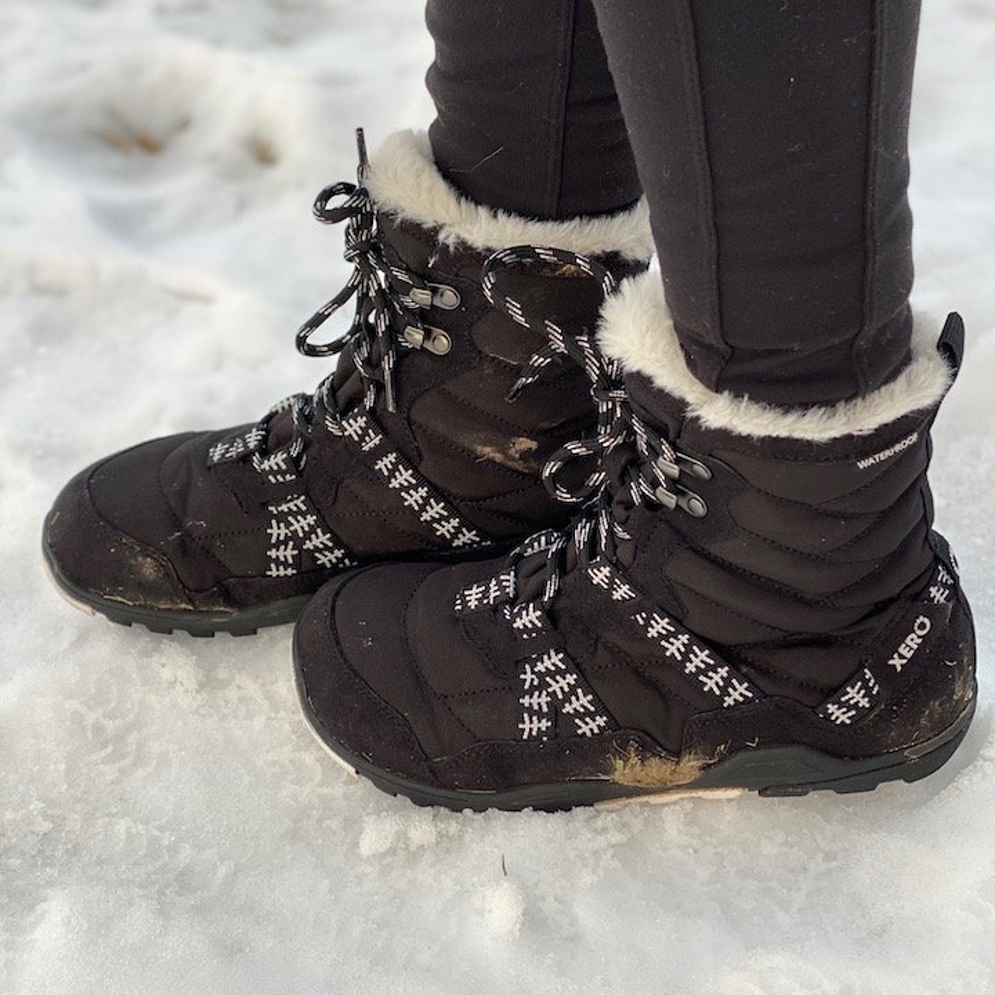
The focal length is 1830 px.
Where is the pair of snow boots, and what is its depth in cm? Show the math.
Pixel: (547, 534)
Endpoints: (84, 471), (969, 630)
Span in the image = √((969 - 84)² + (630 - 471)²) = 899 px
Real span ≈ 36.9 cm
Depth = focal length × real span / span in the image = 1830 × 36.9 / 899 = 75.1 cm
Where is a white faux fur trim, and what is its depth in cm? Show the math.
Pixel: (742, 415)
Endpoints: (599, 337), (930, 406)
Span in the image = √((930 - 599)² + (406 - 337)²) = 338 px
Real span ≈ 12.3 cm
Depth = focal length × real span / span in the image = 1830 × 12.3 / 338 = 66.6 cm
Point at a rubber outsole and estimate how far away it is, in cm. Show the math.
Pixel: (713, 781)
Endpoints: (348, 770), (956, 748)
Span in the image = √((956 - 348)² + (770 - 748)²) = 608 px
Real span ≈ 24.6 cm
Depth = focal length × real span / span in the image = 1830 × 24.6 / 608 = 74.0 cm
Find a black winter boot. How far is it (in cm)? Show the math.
Pixel: (672, 605)
Endpoints: (307, 716), (932, 528)
Span in the image = √((932 - 307)² + (716 - 528)²) = 653 px
Real span ≈ 25.9 cm
Depth = focal length × real span / span in the image = 1830 × 25.9 / 653 = 72.6 cm
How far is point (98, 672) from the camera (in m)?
0.831
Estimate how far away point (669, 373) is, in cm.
67.3
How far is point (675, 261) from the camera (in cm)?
64.6
